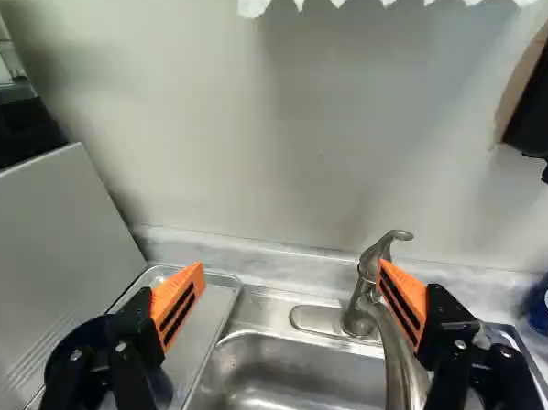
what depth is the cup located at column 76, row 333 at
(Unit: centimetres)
It's 26 centimetres away.

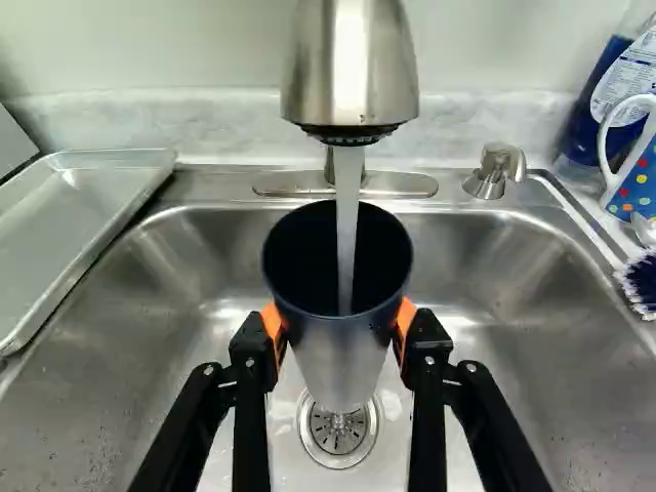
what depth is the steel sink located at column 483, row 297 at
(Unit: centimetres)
It's 38 centimetres away.

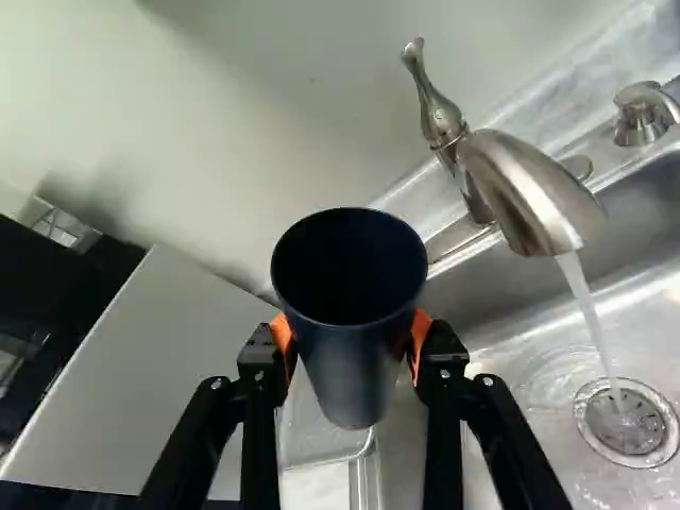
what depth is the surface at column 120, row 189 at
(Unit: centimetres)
It's 45 centimetres away.

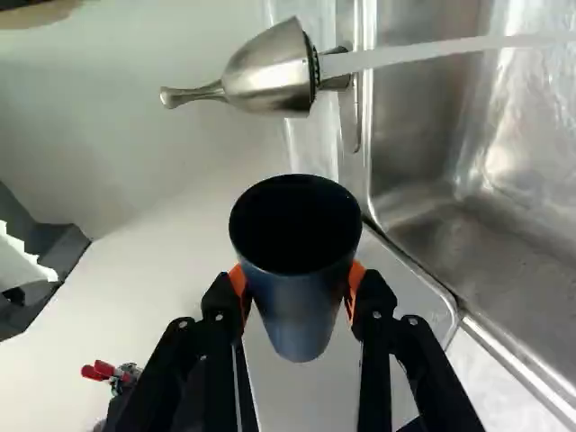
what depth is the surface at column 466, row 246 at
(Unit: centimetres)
It's 33 centimetres away.

